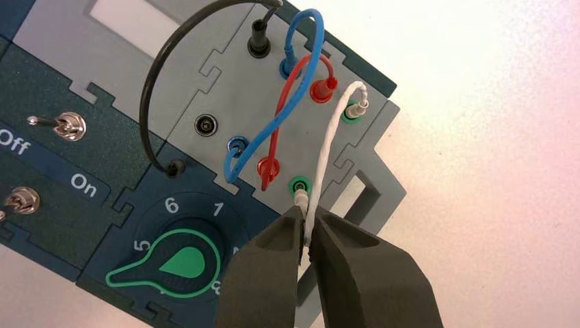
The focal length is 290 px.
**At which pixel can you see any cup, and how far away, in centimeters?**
This photo doesn't show any cup.

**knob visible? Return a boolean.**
true

